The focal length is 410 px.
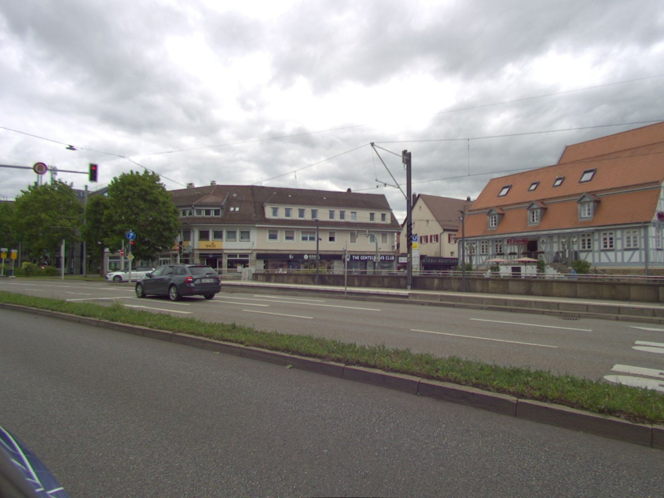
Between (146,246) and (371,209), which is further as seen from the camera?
(371,209)

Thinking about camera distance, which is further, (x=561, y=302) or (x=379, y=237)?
(x=379, y=237)

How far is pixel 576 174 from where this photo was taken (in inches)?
1479

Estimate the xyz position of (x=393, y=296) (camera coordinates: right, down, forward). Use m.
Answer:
(3.08, 2.31, 20.51)

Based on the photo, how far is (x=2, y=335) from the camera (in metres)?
9.25

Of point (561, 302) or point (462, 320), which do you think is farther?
point (561, 302)

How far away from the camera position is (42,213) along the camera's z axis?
6010 centimetres

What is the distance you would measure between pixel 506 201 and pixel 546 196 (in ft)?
15.1

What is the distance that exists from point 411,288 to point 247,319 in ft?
40.3

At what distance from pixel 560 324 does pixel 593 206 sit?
26.0 metres

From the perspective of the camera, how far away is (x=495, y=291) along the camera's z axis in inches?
781

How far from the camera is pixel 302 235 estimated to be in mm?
54314

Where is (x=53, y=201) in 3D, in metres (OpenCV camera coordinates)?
(-40.09, -6.62, 61.58)

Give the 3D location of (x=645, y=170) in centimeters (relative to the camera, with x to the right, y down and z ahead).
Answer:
(2477, -600, 3170)

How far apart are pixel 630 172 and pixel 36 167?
4057cm

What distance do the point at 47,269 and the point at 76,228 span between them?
63.3 ft

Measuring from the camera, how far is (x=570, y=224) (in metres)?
33.5

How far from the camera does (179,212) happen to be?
4754 centimetres

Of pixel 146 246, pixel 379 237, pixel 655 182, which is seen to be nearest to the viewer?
pixel 655 182

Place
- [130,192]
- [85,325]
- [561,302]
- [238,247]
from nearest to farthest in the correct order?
[85,325] < [561,302] < [130,192] < [238,247]

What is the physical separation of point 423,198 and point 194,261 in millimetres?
36971

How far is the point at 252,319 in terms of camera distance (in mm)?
11867

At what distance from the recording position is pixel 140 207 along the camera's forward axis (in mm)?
43341
